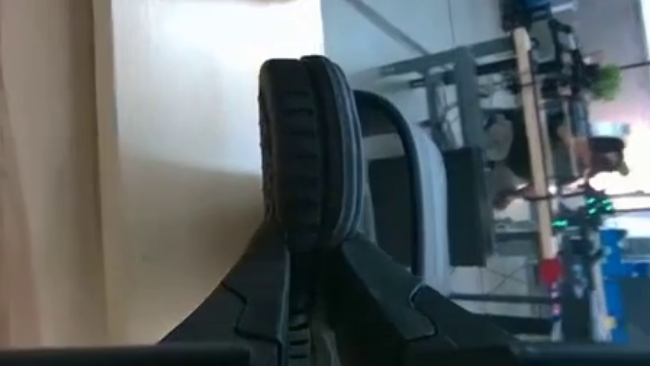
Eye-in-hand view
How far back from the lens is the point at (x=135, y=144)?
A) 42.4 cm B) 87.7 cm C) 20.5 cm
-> C
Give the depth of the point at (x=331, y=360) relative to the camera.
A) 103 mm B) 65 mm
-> A
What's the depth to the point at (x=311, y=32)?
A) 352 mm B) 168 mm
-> A
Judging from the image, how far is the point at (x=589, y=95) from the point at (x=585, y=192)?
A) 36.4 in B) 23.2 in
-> B
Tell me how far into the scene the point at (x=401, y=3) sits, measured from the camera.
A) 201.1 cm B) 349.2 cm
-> B
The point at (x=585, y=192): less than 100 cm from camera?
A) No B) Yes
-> A
